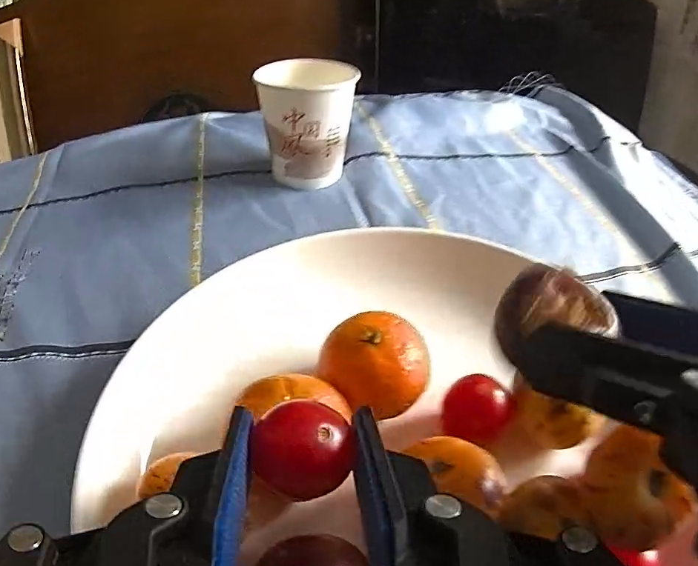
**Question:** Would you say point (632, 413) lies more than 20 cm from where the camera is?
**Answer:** No

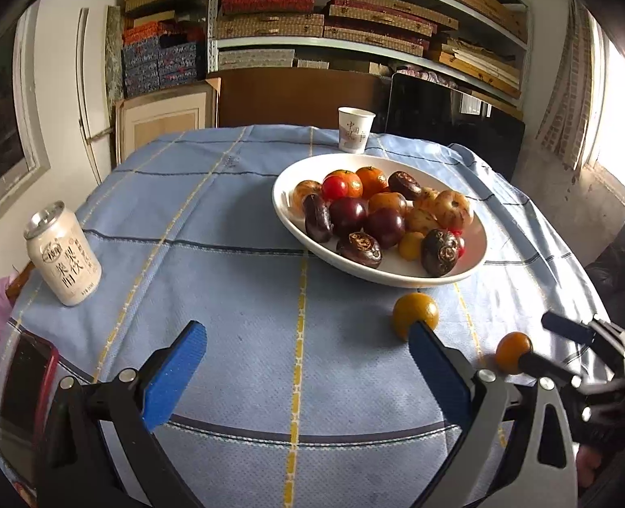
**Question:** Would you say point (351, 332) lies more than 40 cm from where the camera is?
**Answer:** No

